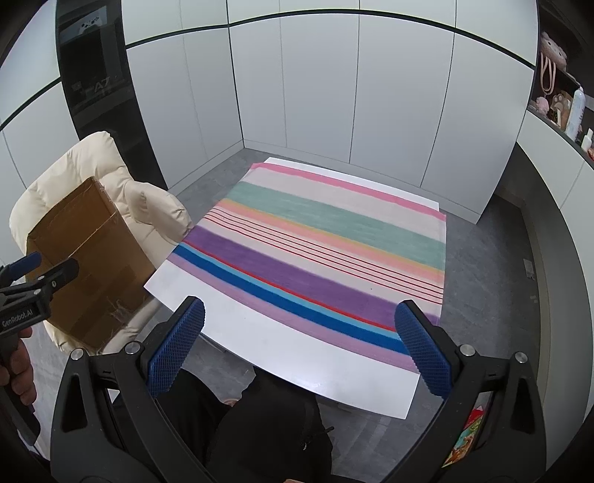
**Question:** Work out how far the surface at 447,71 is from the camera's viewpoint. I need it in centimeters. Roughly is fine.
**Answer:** 69 centimeters.

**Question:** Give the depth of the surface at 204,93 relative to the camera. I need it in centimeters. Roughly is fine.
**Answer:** 118 centimeters.

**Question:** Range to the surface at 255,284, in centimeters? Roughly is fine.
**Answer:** 41 centimeters.

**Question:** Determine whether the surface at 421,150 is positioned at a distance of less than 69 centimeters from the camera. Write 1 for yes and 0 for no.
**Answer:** 0

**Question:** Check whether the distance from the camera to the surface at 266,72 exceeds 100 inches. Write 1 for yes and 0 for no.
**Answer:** 0

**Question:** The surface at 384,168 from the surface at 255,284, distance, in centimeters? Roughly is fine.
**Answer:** 115 centimeters.

